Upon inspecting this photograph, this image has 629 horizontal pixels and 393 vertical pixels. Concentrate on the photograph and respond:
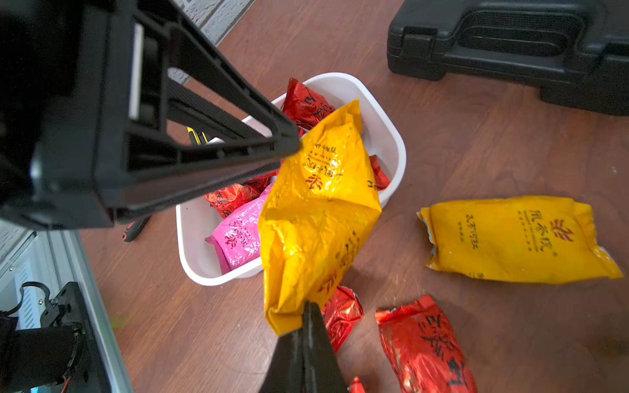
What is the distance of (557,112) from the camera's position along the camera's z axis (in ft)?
0.706

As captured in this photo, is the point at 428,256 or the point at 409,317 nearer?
the point at 409,317

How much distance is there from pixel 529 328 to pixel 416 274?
0.082m

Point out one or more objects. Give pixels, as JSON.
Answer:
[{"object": "yellow tea bag", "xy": [320, 210]}]

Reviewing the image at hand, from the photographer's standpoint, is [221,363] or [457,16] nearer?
[457,16]

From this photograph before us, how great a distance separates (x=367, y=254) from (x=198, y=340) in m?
0.219

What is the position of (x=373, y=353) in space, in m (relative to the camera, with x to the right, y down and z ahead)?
(0.062, 0.134, 0.198)

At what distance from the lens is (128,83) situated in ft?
0.220

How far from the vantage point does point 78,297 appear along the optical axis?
0.344 metres

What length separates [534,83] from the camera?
0.208 metres

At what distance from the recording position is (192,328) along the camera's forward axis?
0.269 m

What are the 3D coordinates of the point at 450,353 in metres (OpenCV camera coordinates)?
(0.097, 0.099, 0.146)

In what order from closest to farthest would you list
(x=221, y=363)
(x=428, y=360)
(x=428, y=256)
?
(x=428, y=360), (x=428, y=256), (x=221, y=363)

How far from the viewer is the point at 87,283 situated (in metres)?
0.357

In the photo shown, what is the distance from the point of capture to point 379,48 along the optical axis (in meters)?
0.323

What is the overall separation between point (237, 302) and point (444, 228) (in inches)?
9.07

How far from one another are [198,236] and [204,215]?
1.33 inches

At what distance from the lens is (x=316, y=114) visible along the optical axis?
0.257m
